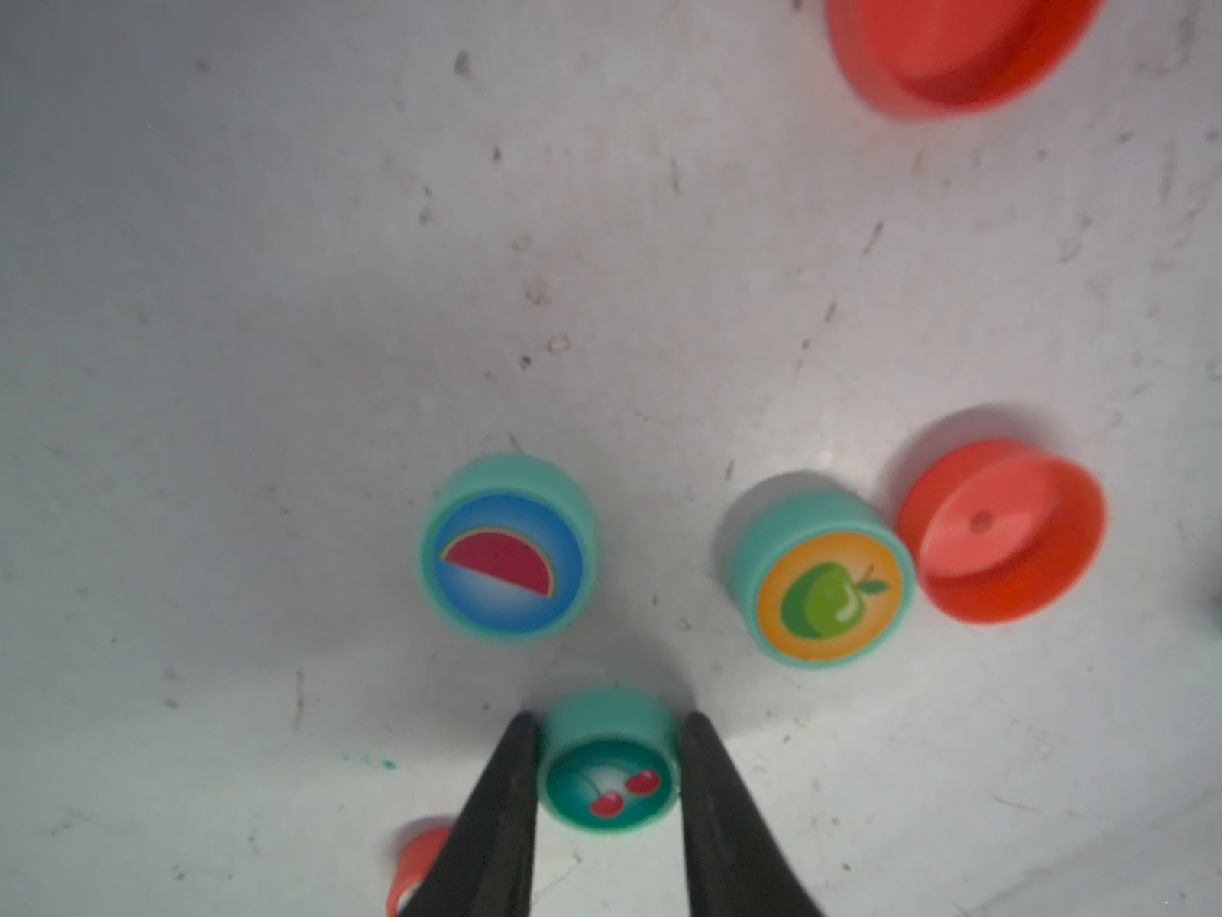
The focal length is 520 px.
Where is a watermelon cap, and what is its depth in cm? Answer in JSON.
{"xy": [508, 556], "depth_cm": 7.3}
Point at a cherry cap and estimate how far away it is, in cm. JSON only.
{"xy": [611, 785], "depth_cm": 8.9}
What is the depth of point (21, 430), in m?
0.073
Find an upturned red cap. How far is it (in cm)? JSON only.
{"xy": [1004, 532], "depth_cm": 8.0}
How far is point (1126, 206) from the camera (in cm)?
6.6
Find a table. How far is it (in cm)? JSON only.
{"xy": [210, 398], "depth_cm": 7.2}
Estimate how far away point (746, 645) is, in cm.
9.0
